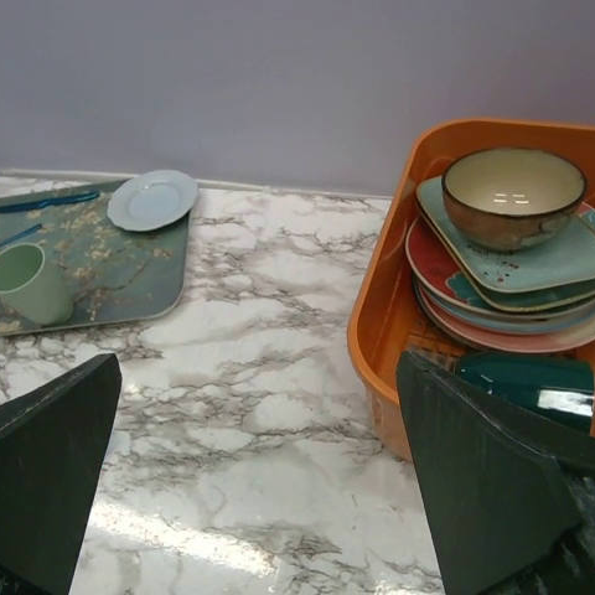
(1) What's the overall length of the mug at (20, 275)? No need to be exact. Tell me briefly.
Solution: Probably 0.12 m.
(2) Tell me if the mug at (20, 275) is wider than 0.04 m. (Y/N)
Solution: Y
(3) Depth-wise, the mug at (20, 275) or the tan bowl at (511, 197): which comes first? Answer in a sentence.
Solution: The tan bowl is nearer.
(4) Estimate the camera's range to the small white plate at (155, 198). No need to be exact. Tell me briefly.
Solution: About 0.80 m.
